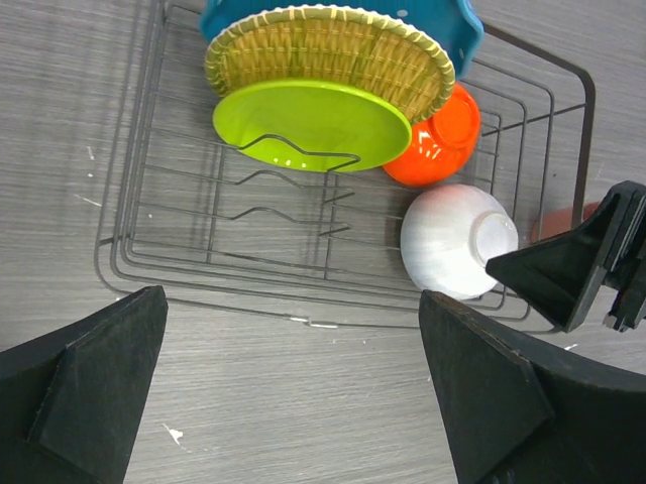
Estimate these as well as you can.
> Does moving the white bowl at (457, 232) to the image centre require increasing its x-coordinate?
no
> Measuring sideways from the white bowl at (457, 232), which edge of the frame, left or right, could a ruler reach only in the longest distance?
left
